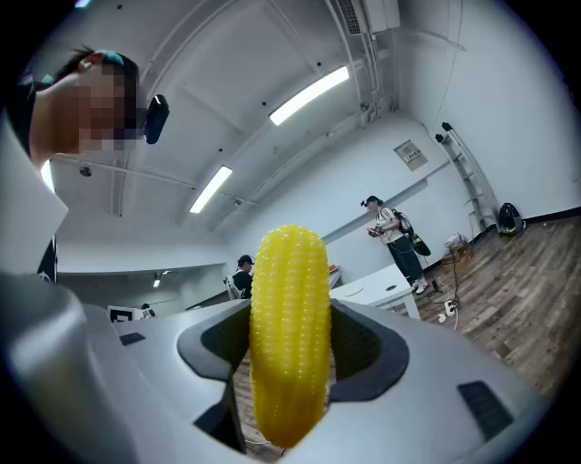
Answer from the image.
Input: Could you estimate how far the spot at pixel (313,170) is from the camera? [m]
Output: It's 2.773 metres away.
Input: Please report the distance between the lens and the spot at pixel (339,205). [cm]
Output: The depth is 250.4 centimetres.
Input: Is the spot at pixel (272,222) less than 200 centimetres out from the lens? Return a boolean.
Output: false
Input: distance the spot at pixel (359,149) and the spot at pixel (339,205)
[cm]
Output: approx 122.9 centimetres
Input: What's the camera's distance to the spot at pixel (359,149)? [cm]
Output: 232.8 centimetres.
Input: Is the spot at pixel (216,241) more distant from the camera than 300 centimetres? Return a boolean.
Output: true
